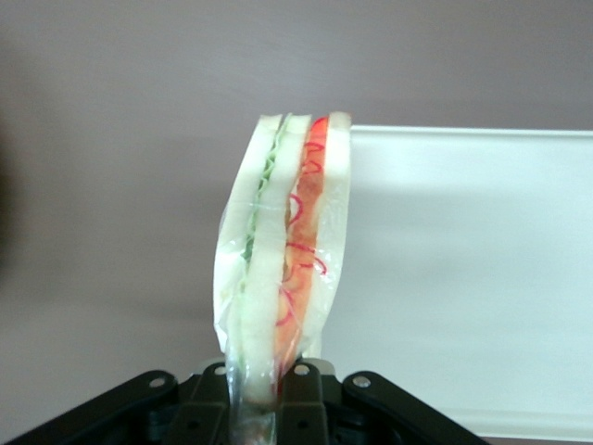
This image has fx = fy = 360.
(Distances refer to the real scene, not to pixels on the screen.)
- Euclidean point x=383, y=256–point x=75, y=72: 0.28 m.
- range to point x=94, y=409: 0.10 m.
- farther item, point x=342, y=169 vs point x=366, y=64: Point x=366, y=64.
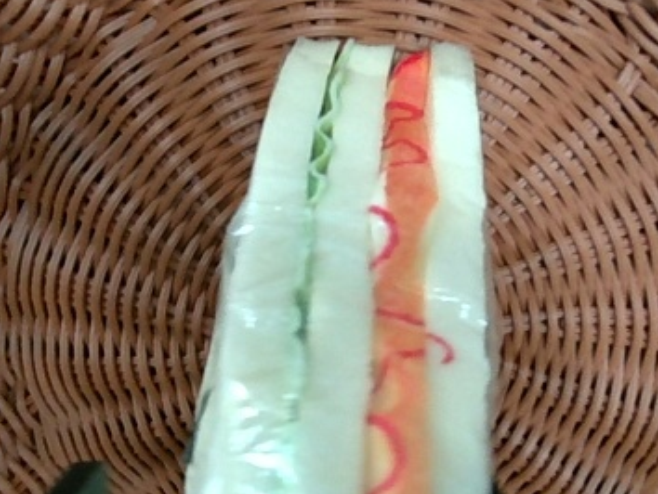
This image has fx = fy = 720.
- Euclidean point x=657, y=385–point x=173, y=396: 0.14 m.
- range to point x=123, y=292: 0.21 m.
